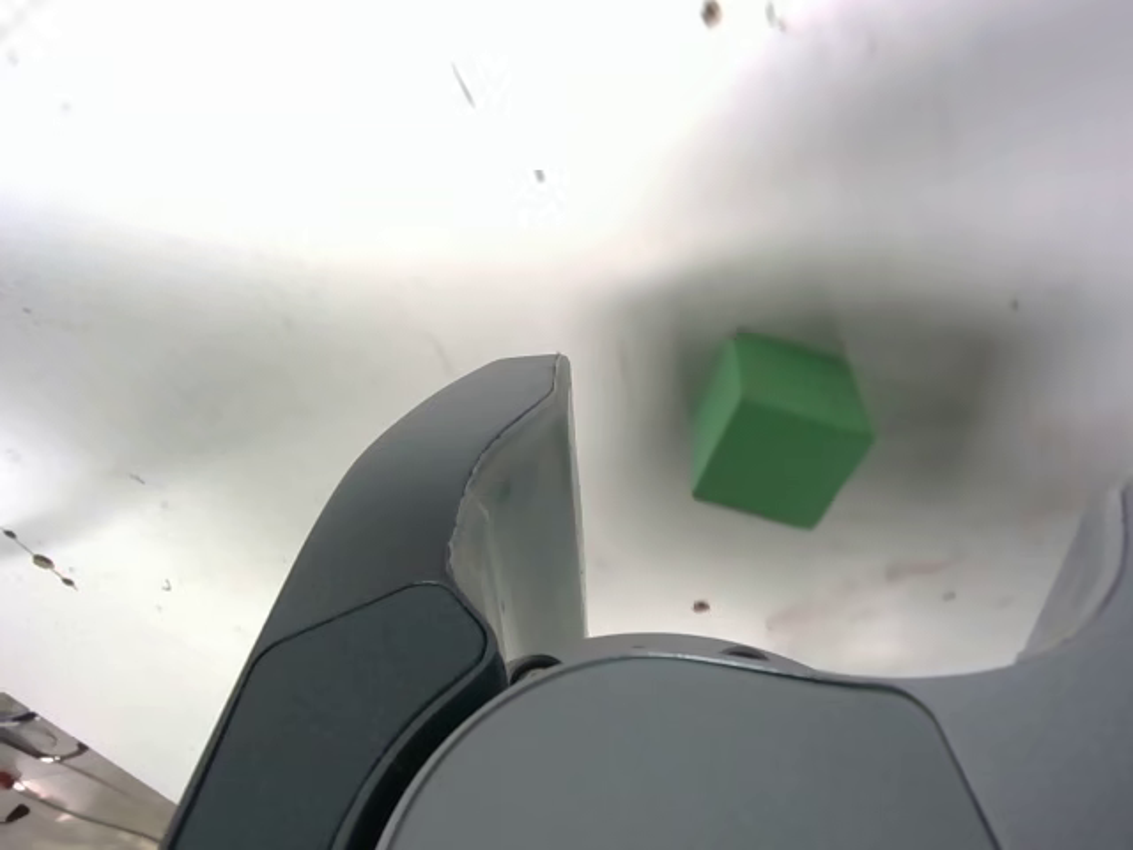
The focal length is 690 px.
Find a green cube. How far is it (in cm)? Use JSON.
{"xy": [781, 425], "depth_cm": 19.0}
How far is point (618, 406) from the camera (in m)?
0.243
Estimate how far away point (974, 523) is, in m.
0.252
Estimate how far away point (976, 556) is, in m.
0.263
